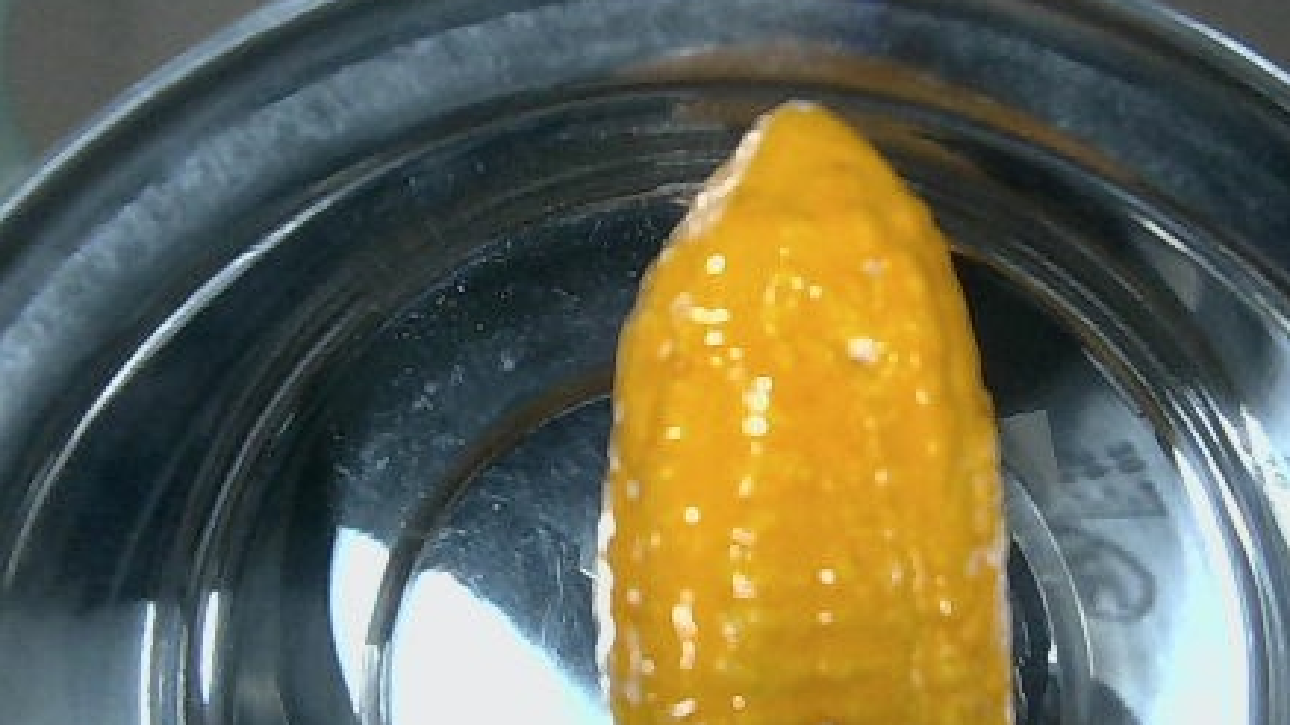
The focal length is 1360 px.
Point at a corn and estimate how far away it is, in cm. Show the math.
Position in the image: (805, 629)
Endpoints: (603, 613), (1006, 592)
Apparent size = sqrt((1006 - 603)^2 + (613 - 592)^2) = 404 px
Actual size ≈ 4.0 cm
Distance from the camera = focal length * actual size / apparent size = 1360 * 4.0 / 404 = 13.5 cm
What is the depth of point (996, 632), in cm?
13.5
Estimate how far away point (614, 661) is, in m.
0.14
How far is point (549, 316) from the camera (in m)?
0.24
